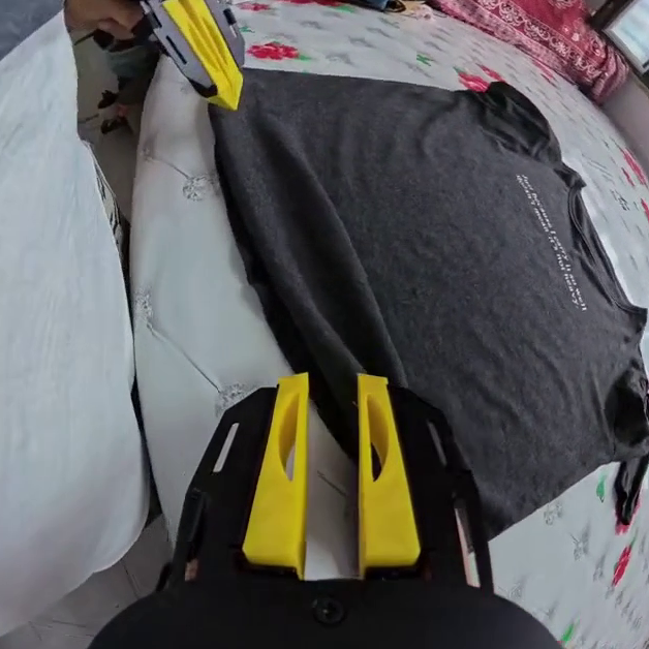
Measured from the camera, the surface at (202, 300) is 190 mm away.
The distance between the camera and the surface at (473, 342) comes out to 219 mm.
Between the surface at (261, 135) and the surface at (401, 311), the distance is 199 mm.
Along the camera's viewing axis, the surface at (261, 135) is 238 mm out.
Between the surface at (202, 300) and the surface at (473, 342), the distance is 208 mm.
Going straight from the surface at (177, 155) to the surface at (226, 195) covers 76 mm.
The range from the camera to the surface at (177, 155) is 226 mm.
